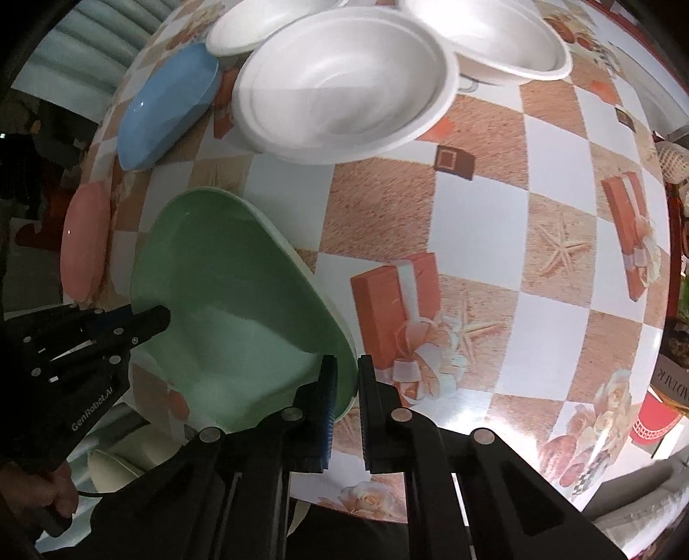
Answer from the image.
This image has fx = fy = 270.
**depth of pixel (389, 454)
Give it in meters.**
0.065 meters

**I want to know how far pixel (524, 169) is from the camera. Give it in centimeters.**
13.0 centimeters

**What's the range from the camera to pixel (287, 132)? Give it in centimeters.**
14.2 centimeters

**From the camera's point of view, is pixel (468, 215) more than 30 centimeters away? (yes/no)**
no

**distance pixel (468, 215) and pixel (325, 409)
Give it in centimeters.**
13.0 centimeters

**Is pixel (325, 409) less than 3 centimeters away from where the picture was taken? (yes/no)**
no

